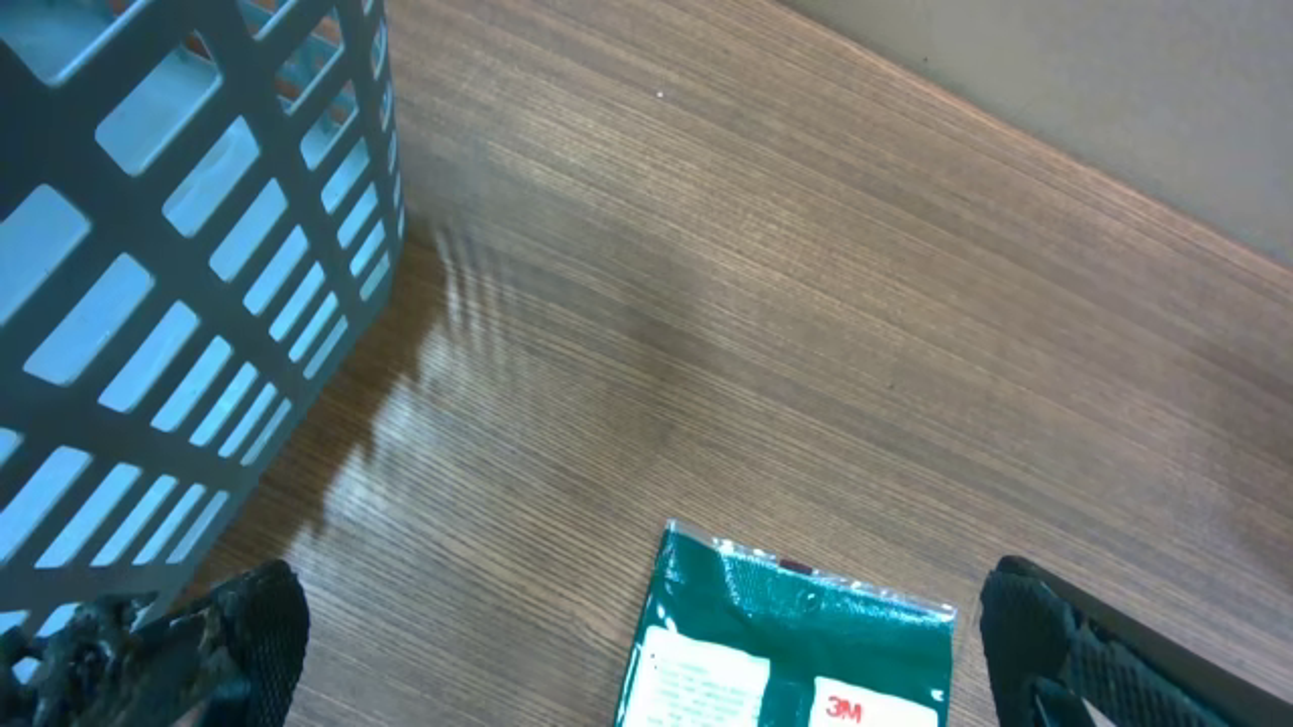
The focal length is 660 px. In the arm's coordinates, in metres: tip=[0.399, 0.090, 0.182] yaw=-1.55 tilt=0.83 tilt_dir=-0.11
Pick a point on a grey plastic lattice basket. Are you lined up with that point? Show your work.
Grey plastic lattice basket: at (205, 209)
Going straight down, the gripper lands at: (575, 610)
Gap right in the picture ≈ -0.094 m
Gap up in the picture ≈ 0.080 m
Picture right, in the arm's axes = (cos(yaw), sin(yaw)) = (cos(-1.55), sin(-1.55)) = (0.021, -1.000)
Picture up, in the arm's axes = (-sin(yaw), cos(yaw)) = (1.000, 0.021)
Move = gap right × picture right + gap up × picture up = -0.094 × (0.021, -1.000) + 0.080 × (1.000, 0.021) = (0.078, 0.096) m
Goal = tip + move = (0.399, 0.090) + (0.078, 0.096) = (0.477, 0.186) m
Length of the move = √(0.078² + 0.096²) = 0.124 m
Lined up (within 0.02 m)? 0.124 ≥ 0.02, so no
